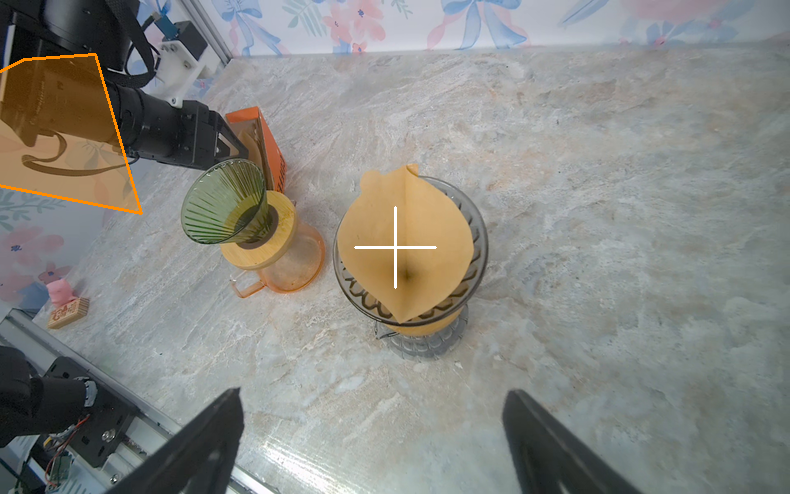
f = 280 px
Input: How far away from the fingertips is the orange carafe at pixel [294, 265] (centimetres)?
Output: 31.6
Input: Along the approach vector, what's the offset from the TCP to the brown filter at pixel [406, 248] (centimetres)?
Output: 16.0
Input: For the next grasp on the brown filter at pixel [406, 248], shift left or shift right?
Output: right
